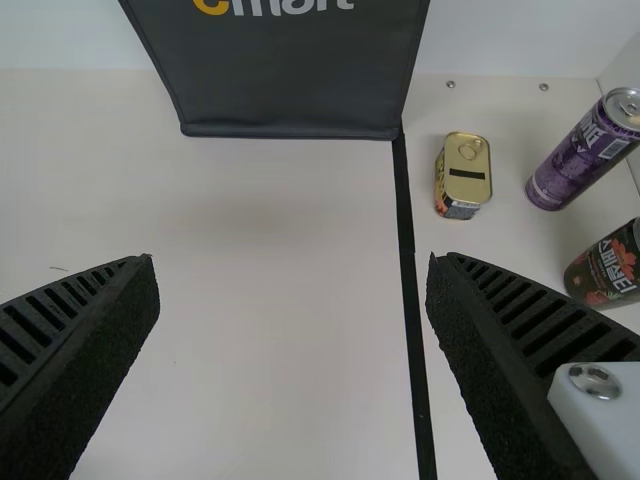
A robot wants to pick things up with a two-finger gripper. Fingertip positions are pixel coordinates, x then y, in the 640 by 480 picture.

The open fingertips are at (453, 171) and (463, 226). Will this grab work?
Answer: No

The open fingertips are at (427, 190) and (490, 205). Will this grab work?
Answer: Yes

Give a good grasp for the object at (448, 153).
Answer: [[424, 167], [492, 176]]

